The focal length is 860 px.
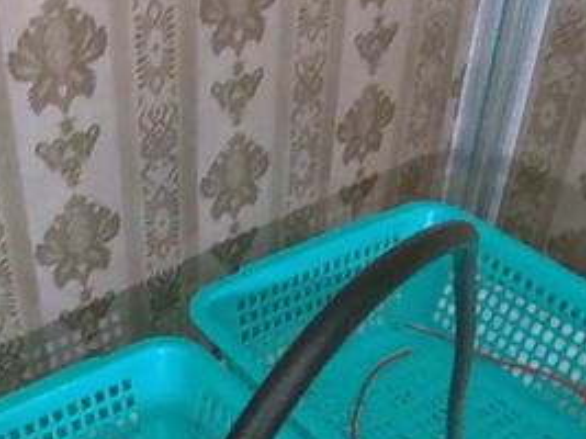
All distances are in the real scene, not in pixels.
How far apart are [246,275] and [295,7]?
19.5cm

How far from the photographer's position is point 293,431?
51.9 cm

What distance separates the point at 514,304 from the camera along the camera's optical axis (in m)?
0.704

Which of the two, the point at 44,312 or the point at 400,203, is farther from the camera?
the point at 400,203

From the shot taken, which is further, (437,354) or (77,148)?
(437,354)

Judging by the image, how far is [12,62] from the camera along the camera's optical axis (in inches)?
19.38

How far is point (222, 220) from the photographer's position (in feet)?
2.230

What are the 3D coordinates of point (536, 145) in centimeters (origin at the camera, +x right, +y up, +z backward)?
(21.7, 6.4, -83.9)

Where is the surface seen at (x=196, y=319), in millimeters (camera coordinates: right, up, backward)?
(-69, -71, -603)

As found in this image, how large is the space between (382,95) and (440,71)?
7.1cm

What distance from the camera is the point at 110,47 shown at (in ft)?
1.762

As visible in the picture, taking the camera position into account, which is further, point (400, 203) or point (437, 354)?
point (400, 203)

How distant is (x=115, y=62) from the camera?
1.787ft

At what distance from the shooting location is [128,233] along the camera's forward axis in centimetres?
61.4

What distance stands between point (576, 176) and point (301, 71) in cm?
29.5

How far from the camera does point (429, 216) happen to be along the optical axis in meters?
0.743

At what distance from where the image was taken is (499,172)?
87.1 cm

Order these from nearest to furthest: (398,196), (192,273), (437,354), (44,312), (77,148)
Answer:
(77,148)
(44,312)
(192,273)
(437,354)
(398,196)

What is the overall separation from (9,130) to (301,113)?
0.255 metres

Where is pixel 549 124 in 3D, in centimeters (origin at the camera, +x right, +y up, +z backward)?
(22.3, 8.2, -82.2)

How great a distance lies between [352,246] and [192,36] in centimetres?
22.4

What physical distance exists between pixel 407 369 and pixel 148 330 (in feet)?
0.711

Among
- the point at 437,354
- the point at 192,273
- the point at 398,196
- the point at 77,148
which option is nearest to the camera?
the point at 77,148
